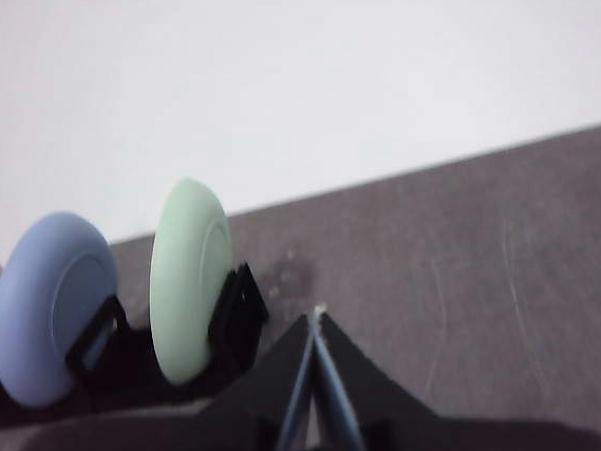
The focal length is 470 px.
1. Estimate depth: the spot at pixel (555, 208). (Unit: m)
approx. 0.567 meters
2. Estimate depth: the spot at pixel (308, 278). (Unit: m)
approx. 0.597 meters
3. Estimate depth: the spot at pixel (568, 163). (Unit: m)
approx. 0.652 meters
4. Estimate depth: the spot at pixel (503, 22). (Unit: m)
approx. 0.679 meters
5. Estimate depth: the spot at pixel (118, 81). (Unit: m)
approx. 0.765 meters
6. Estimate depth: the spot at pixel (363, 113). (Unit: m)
approx. 0.757 meters
